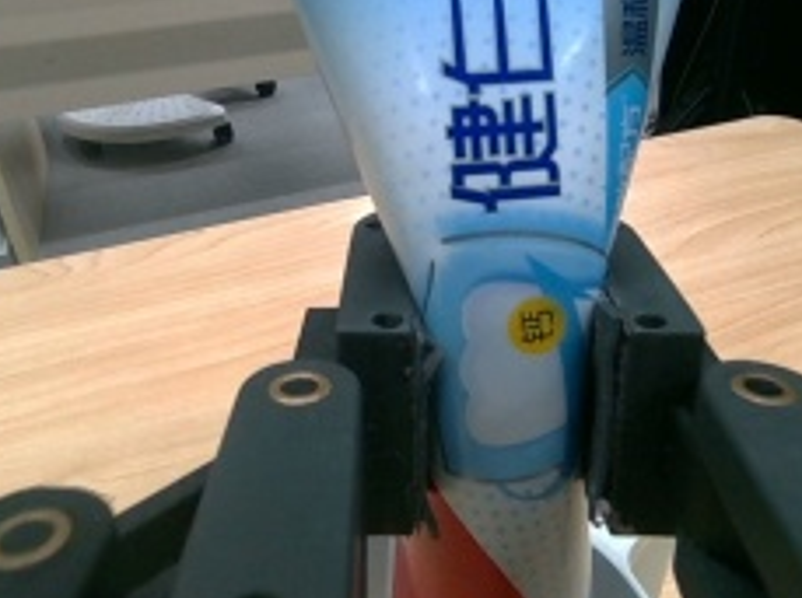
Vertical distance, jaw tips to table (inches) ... 6.1
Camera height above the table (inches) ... 8.5
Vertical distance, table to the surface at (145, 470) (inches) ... 0.0
